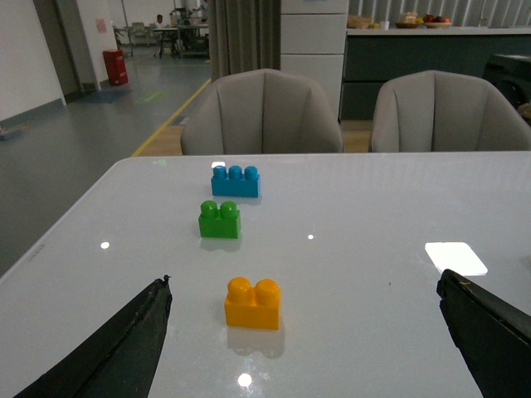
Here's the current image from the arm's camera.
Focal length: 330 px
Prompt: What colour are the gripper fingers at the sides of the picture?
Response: Black

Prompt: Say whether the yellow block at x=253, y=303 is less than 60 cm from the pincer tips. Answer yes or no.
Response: Yes.

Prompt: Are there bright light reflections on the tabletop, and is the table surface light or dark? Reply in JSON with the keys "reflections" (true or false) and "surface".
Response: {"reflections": true, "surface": "light"}

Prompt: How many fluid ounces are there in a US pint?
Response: There are 16 US fluid ounces in a US pint.

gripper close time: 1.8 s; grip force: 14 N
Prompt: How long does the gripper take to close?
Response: 1.8 s

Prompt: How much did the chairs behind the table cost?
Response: The photo can't tell me what the chairs cost.

